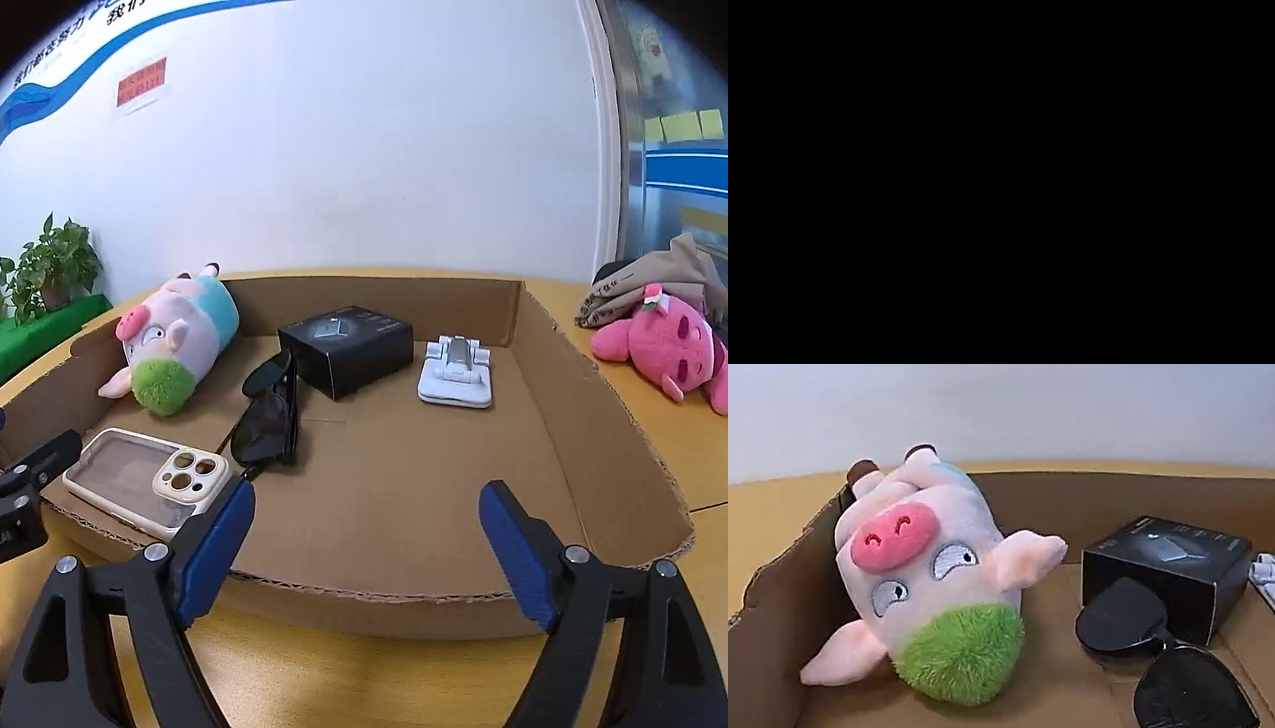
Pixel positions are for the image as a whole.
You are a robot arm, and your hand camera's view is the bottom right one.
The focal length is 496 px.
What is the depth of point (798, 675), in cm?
25.3
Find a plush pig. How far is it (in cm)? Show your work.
Location: (928, 583)
Edges: (836, 557), (1021, 600)
Size in pixels = √((1021 − 836)² + (600 − 557)²) = 190 px
Actual size ≈ 9.6 cm
Distance = focal length × actual size / size in pixels = 496 × 9.6 / 190 = 25.1 cm
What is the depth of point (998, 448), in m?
0.883
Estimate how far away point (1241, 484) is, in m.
0.367
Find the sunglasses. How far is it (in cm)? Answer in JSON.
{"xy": [1178, 671], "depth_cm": 23.2}
